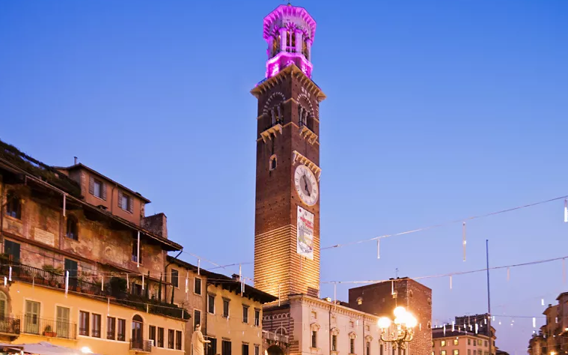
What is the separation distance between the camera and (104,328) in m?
32.0

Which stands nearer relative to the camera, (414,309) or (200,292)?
(200,292)

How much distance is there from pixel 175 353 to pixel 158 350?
1688 millimetres

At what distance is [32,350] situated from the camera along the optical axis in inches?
817

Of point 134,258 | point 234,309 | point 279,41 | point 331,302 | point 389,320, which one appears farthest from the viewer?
point 279,41

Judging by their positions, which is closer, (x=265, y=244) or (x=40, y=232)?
(x=40, y=232)

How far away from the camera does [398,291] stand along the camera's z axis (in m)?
74.2

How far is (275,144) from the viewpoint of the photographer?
66178 mm

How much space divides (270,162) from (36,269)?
125ft

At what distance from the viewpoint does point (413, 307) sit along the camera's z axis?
74946mm

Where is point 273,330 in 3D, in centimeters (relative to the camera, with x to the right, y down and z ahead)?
(-97, 1411, 5539)

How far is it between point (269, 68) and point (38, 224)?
45346mm

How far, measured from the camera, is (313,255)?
63252 mm

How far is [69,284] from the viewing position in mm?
30885

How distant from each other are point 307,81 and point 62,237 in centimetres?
4217

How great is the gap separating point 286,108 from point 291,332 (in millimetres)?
24721

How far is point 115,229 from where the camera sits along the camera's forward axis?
36809mm

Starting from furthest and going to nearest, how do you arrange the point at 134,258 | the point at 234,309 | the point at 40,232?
the point at 234,309 → the point at 134,258 → the point at 40,232

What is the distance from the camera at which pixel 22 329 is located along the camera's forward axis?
2741 centimetres

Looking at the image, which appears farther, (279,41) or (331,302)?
(279,41)

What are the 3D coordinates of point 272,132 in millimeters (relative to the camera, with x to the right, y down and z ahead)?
(-1330, -4949, 66674)

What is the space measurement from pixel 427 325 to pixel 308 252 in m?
25.5

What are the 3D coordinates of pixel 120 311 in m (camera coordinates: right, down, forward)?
(-9.14, 7.48, 33.57)
